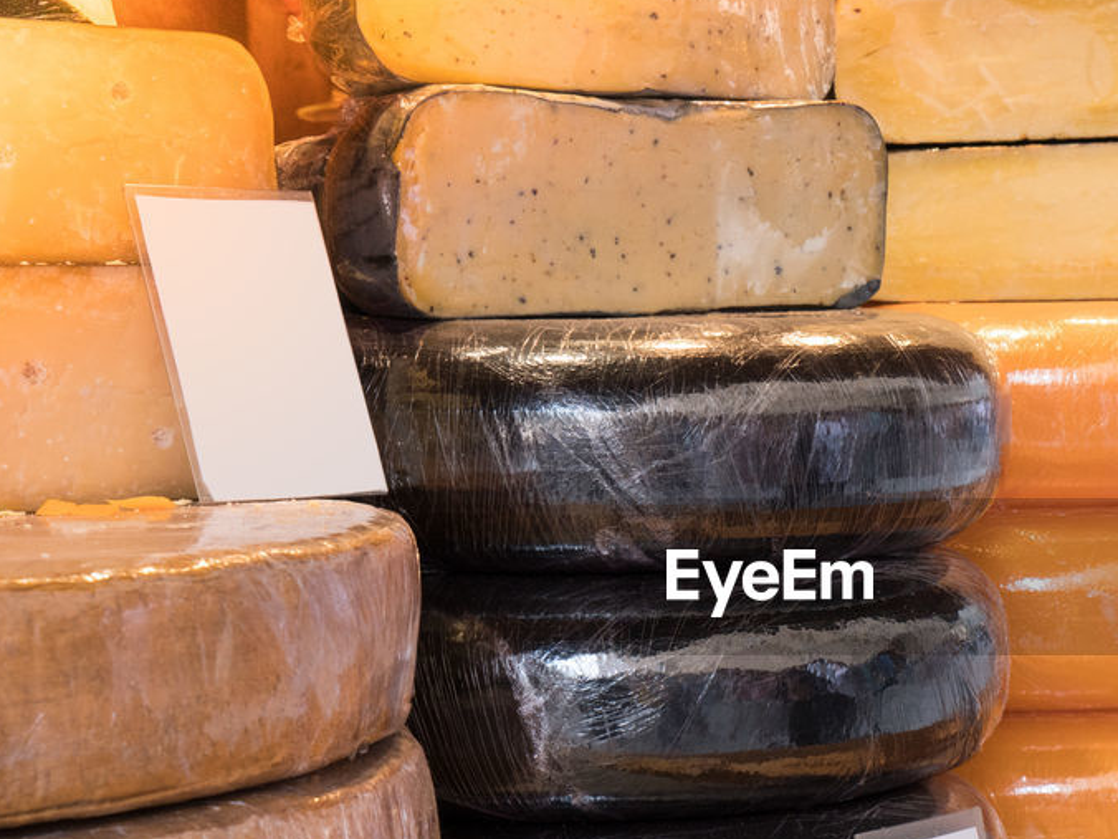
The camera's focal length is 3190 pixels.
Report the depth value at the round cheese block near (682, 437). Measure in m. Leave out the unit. 1.66
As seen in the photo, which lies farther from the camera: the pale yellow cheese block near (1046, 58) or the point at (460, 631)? pale yellow cheese block near (1046, 58)
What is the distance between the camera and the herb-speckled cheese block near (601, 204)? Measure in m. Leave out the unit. 1.73
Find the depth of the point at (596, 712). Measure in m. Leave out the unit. 1.66
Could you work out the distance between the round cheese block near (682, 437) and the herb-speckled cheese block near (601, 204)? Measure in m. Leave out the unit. 0.16
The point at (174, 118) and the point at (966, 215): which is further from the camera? point at (966, 215)
